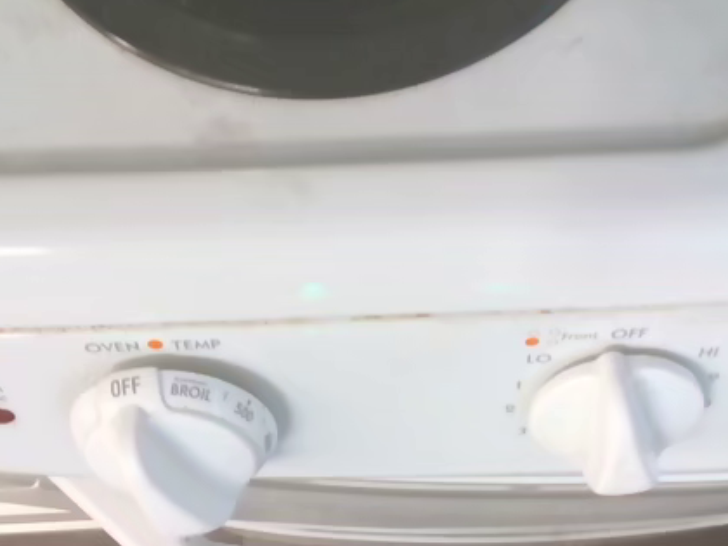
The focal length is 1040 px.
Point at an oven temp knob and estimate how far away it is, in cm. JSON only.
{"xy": [172, 446], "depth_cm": 29.1}
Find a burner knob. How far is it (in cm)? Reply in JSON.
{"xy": [616, 416], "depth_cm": 28.4}
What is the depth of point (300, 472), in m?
0.349
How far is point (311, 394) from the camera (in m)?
0.309
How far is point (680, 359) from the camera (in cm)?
29.7
